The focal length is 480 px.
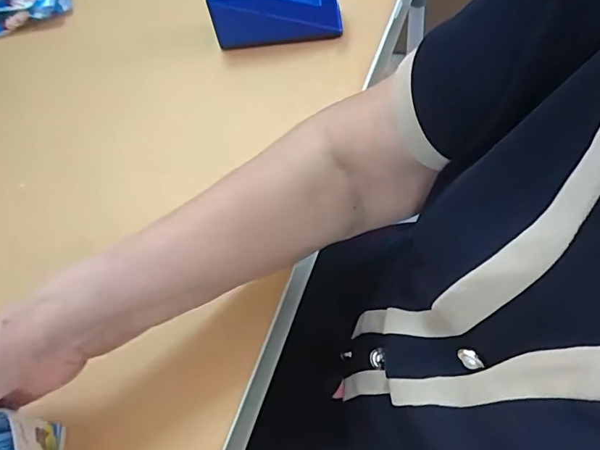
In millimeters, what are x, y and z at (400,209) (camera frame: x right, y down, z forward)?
(77, -11, 359)

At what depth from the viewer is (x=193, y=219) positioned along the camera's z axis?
33.8 centimetres

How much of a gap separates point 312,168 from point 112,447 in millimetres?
265

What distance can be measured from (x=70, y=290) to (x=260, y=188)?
13.3cm

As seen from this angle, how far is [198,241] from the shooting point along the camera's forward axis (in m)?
0.334

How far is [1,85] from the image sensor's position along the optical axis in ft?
2.074

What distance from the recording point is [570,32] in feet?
0.671

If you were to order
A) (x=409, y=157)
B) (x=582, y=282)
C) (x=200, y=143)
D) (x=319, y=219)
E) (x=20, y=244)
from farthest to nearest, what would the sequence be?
(x=200, y=143) > (x=20, y=244) > (x=319, y=219) > (x=409, y=157) > (x=582, y=282)

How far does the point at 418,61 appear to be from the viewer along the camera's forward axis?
285mm

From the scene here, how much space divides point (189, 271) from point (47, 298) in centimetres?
8.3

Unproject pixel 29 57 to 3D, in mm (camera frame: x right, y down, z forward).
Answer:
(-337, -211, 657)

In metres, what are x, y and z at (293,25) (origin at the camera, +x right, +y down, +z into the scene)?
(-0.006, -0.235, 0.579)

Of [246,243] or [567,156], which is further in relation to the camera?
[246,243]

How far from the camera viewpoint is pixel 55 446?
0.356 m

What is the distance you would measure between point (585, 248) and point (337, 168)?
18.1cm

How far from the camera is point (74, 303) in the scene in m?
0.317

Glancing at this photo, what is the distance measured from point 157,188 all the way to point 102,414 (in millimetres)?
286

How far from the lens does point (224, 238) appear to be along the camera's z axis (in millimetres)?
337

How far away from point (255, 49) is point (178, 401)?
0.416 meters

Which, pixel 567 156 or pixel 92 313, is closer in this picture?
pixel 567 156

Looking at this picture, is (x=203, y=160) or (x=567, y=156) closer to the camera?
(x=567, y=156)

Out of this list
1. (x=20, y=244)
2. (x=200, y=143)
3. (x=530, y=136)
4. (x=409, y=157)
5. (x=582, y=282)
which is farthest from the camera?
(x=200, y=143)

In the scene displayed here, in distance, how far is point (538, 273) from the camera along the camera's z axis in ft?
0.701
